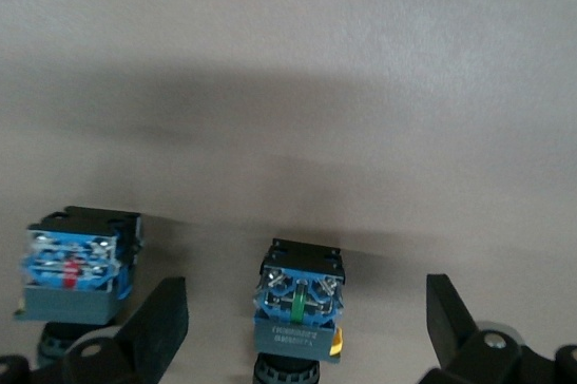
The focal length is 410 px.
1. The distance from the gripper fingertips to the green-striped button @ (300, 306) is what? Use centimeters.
1.4 cm
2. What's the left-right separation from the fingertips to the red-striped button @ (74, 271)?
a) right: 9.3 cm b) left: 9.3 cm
b
